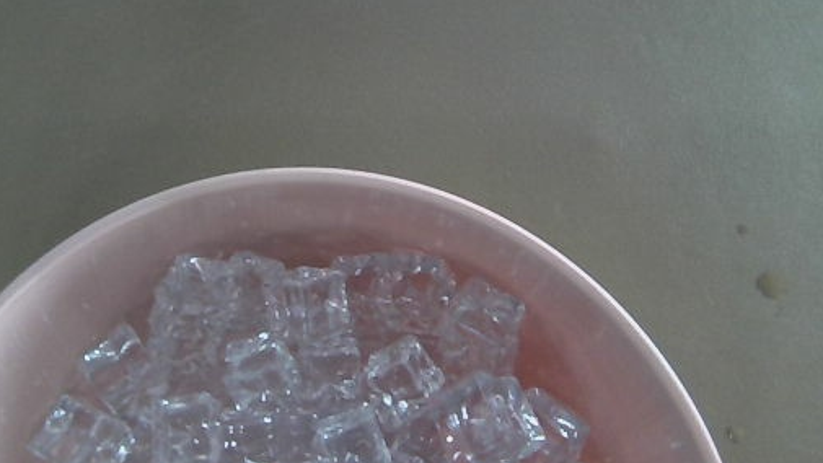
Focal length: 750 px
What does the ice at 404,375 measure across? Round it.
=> ~2 cm
